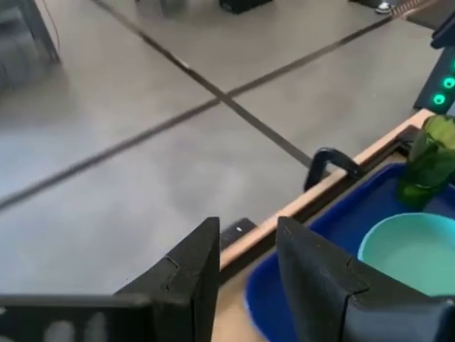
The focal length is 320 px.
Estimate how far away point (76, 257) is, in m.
1.467
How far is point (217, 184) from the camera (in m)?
1.741
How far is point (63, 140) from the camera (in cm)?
200.9
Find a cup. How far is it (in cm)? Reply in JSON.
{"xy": [450, 142], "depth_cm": 52.5}
